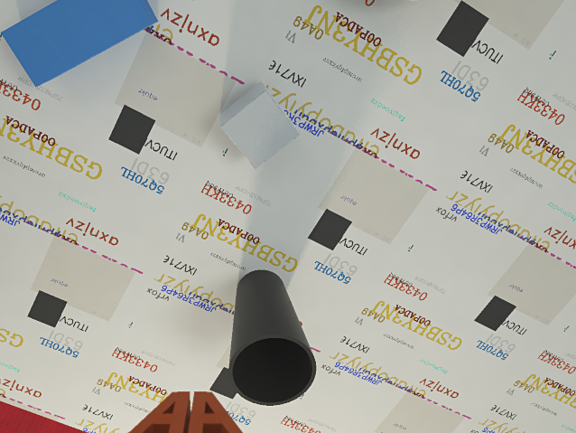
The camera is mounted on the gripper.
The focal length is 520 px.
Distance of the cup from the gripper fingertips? 334 mm.
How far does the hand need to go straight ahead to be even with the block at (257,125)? 292 mm.
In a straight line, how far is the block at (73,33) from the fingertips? 312 mm.
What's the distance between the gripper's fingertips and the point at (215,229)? 351 mm.
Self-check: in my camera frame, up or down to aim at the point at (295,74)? Up.
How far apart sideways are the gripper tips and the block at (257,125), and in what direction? 25 mm right.
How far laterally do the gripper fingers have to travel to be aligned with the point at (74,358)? 151 mm left.
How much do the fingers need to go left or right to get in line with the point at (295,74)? 56 mm right.
